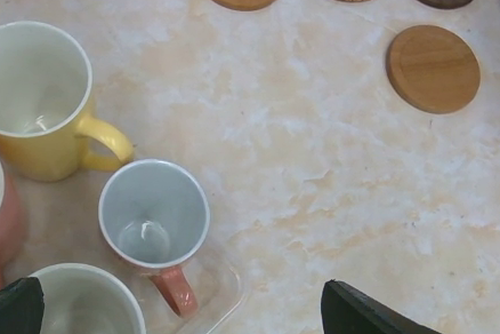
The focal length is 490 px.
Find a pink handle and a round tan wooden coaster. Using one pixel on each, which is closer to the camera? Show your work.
Pink handle: at (171, 284), depth ≈ 30.8 cm
Round tan wooden coaster: at (430, 58), depth ≈ 45.5 cm
Depths: 30.8 < 45.5
Closer: pink handle
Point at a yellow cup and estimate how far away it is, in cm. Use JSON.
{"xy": [23, 70], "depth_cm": 34.4}
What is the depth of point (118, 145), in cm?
30.5
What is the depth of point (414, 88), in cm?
44.6
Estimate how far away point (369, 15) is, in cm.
46.7
